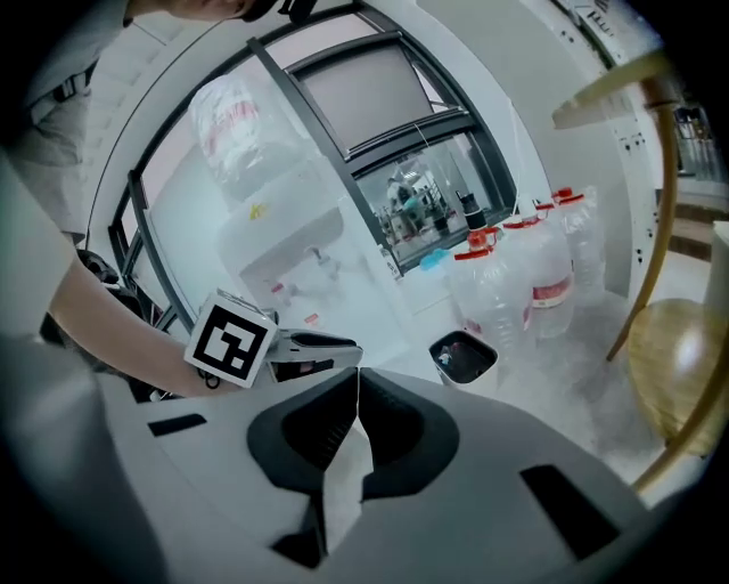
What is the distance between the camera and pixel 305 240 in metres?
0.31

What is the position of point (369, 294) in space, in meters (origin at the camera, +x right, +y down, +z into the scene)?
(0.014, 0.019, 0.351)

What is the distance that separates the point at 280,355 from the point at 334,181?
0.28 meters

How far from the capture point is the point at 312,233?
0.30 metres

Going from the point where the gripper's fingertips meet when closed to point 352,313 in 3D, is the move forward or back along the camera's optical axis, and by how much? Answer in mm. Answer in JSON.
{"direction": "forward", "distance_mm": 257}

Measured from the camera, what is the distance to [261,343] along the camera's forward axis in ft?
0.43

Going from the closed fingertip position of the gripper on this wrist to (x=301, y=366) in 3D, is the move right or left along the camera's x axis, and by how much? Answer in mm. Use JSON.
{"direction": "left", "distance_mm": 62}

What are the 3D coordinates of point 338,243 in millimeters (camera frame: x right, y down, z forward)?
(-46, -82, 327)

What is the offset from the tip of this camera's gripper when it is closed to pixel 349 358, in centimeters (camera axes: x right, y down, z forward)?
(-1.0, 3.8, 9.9)

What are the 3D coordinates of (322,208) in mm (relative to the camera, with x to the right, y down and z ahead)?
(-69, -134, 280)

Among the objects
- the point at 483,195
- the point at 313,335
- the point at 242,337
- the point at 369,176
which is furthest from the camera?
the point at 483,195

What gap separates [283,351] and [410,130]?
1127 millimetres

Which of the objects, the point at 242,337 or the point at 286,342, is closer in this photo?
the point at 242,337

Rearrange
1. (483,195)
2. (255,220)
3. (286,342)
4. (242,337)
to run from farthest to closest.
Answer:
1. (483,195)
2. (255,220)
3. (286,342)
4. (242,337)

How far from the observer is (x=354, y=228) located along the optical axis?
0.30 m

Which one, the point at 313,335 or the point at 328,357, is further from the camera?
the point at 313,335

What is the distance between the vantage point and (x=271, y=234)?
0.944 feet

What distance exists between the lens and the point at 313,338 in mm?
232

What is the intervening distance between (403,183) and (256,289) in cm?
107.1

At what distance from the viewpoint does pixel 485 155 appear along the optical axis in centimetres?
79.4

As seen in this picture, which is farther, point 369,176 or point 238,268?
point 369,176

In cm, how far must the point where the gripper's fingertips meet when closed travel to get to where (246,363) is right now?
9.4

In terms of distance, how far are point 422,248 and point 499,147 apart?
2.622 ft

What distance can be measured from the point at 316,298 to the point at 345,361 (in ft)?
0.61

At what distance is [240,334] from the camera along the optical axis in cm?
12.3

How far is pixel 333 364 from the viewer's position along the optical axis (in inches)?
7.59

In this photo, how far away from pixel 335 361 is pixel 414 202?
3.803 feet
